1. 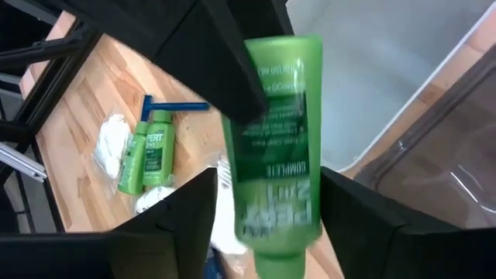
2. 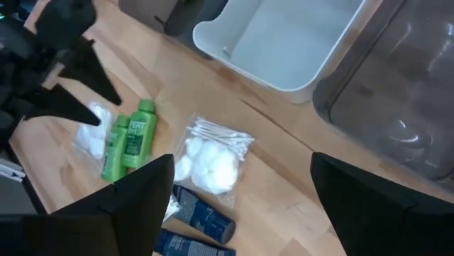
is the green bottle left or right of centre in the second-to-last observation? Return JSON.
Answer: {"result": "left"}
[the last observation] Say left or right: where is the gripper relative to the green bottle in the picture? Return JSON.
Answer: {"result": "right"}
